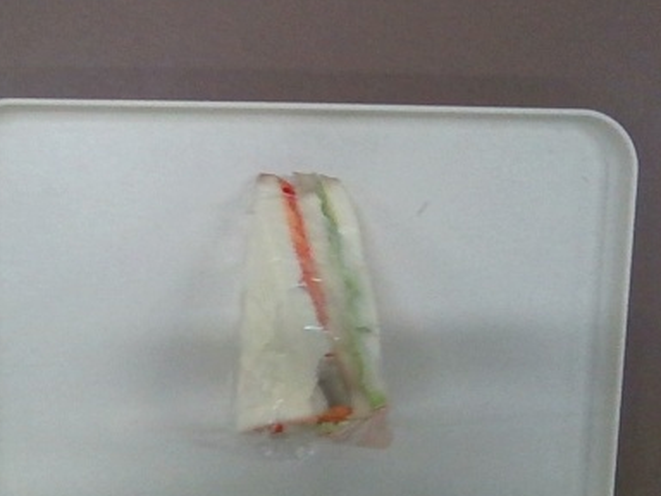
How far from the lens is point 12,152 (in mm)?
353

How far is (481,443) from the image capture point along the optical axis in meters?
0.398

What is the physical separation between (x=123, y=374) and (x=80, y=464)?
59mm

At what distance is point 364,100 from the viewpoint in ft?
1.255

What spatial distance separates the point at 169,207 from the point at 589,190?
239 millimetres

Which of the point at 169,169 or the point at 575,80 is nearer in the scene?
the point at 169,169

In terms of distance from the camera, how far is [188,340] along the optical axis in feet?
1.217

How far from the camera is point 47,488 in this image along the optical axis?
1.186ft

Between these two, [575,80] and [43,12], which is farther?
[575,80]

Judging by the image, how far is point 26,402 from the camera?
358 millimetres

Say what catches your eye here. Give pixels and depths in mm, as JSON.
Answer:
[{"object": "cream tray", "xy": [76, 305], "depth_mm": 361}, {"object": "wrapped sandwich", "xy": [308, 316], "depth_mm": 361}]

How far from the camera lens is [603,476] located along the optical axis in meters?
0.409

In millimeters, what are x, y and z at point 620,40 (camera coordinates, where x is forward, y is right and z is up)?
(403, 161, 115)

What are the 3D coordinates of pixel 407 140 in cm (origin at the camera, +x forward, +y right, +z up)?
(38.5, 4.2, 5.9)

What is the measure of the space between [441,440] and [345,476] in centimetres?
6.0

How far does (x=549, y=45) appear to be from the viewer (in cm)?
39.7
